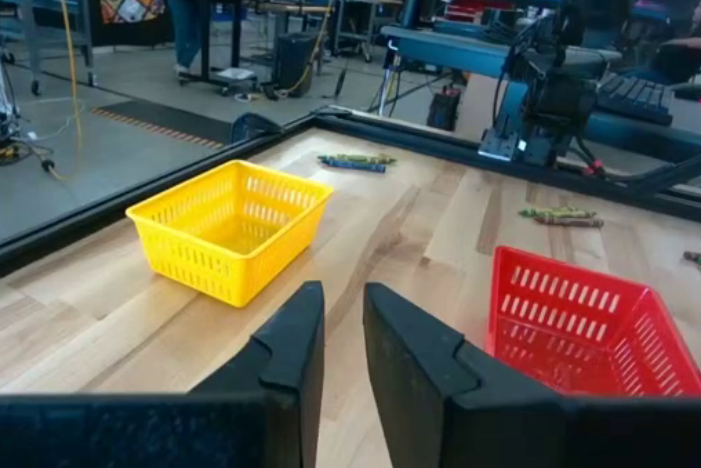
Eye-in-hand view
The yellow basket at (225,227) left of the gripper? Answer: yes
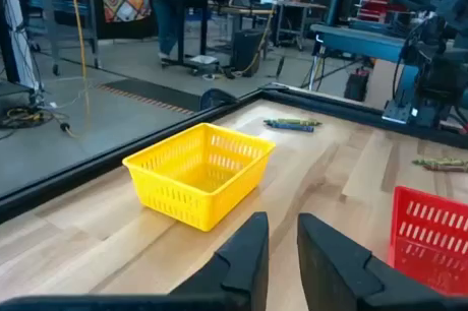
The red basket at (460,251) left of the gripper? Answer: no
